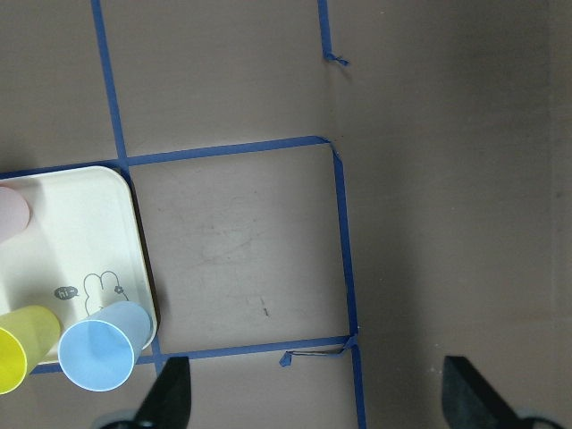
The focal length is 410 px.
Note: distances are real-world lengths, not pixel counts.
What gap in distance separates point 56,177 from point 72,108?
0.260 feet

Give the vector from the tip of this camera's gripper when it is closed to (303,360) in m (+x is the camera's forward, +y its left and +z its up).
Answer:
(0.342, -0.006, -0.118)

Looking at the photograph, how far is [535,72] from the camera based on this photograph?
44.5 centimetres

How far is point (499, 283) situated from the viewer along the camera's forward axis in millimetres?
484

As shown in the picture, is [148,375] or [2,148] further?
[148,375]

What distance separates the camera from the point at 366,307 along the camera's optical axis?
491mm

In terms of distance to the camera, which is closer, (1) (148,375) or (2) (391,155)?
(2) (391,155)

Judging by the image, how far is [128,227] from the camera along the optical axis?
47.6cm

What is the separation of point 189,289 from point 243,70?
0.257m

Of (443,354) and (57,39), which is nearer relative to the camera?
(57,39)

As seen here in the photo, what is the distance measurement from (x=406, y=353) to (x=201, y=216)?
0.963 feet

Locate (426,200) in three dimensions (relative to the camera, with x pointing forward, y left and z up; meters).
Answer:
(0.469, -0.157, 0.018)

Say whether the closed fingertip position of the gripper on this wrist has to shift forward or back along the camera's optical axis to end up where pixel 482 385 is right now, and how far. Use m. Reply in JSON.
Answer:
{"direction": "back", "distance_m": 0.037}

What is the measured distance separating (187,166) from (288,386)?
0.291m

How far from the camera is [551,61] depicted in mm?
443

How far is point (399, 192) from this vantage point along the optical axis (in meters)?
0.468

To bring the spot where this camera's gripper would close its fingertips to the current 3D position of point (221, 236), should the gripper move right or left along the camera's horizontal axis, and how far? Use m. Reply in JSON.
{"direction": "left", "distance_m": 0.090}

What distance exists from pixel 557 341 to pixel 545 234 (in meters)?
0.135

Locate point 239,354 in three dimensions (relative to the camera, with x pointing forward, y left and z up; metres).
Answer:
(0.502, 0.058, -0.167)

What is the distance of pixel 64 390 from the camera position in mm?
514

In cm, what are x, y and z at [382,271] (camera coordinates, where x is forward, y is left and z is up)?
(48.3, -11.0, -6.4)

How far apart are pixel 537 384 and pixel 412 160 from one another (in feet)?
1.047

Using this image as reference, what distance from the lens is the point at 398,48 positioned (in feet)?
1.452

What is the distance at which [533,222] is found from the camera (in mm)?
472

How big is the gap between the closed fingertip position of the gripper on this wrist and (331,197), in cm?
32.1
